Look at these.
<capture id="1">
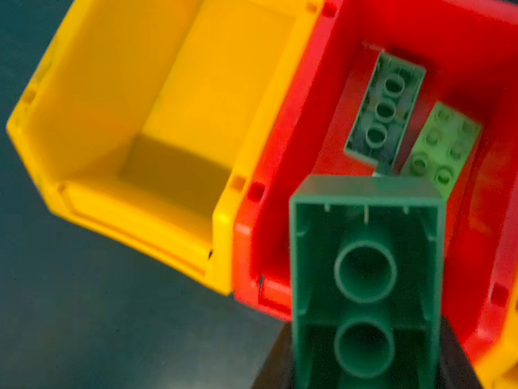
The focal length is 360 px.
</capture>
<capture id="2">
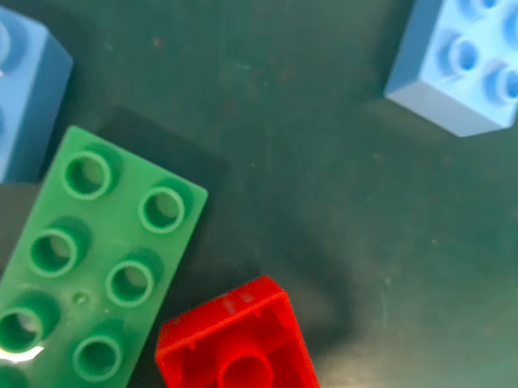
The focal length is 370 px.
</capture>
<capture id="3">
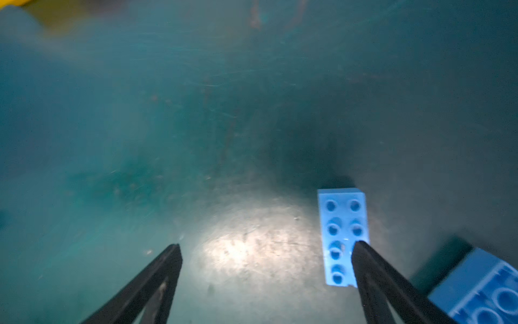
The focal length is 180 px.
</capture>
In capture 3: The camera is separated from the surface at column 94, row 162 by 0.225 m.
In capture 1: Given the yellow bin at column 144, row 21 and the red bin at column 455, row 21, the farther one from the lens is the yellow bin.
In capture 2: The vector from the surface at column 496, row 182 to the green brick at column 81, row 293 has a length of 0.130 m.
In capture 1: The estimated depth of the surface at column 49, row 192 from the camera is 0.232 m.
